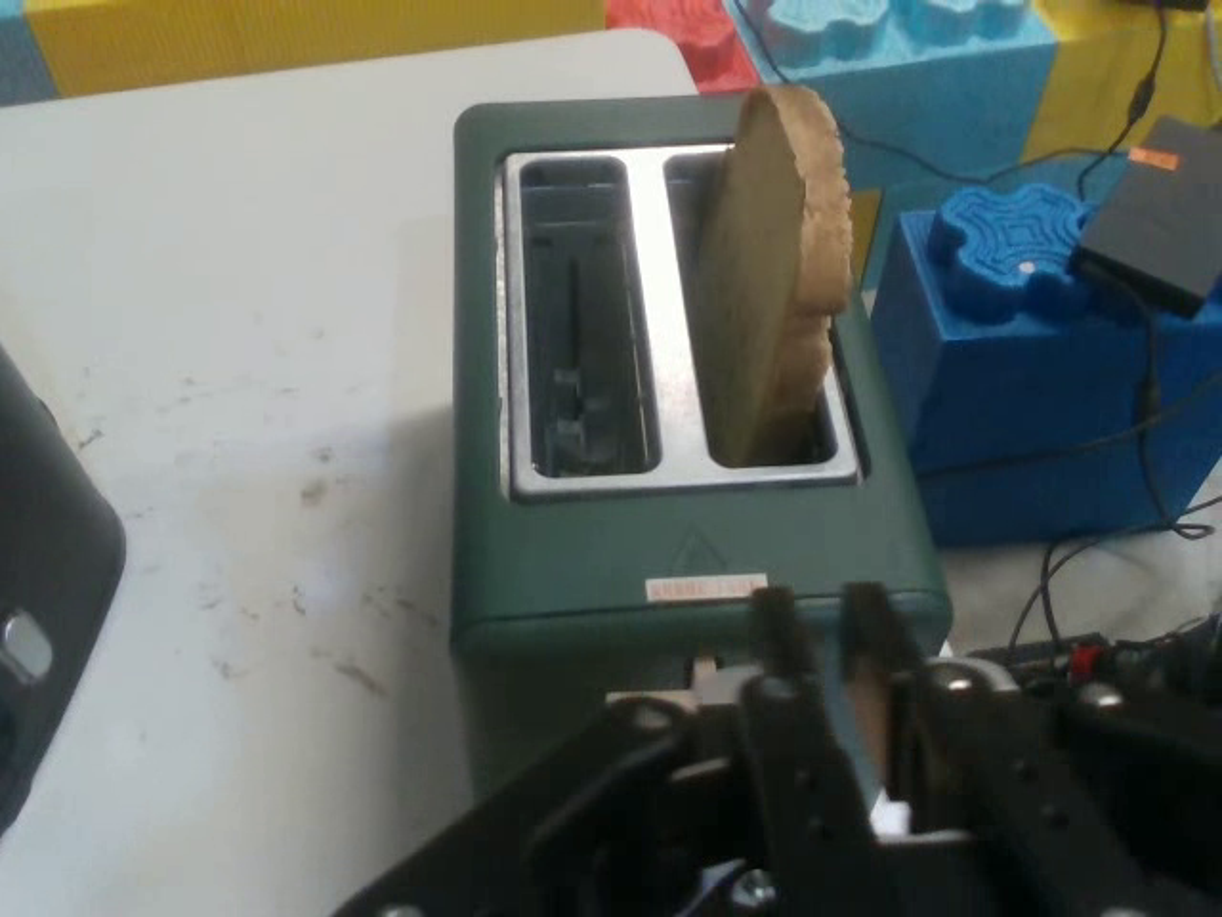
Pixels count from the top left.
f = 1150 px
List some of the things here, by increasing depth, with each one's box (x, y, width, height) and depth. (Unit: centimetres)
- green toaster: [451, 96, 500, 693], 29.0 cm
- bread slice: [689, 86, 163, 380], 32.1 cm
- blue toy block: [0, 0, 57, 105], 87.5 cm
- blue toy block: [873, 185, 349, 361], 88.9 cm
- blue toy block: [724, 0, 332, 189], 111.7 cm
- yellow toy block: [1023, 0, 199, 159], 112.0 cm
- yellow toy block: [850, 189, 32, 96], 121.7 cm

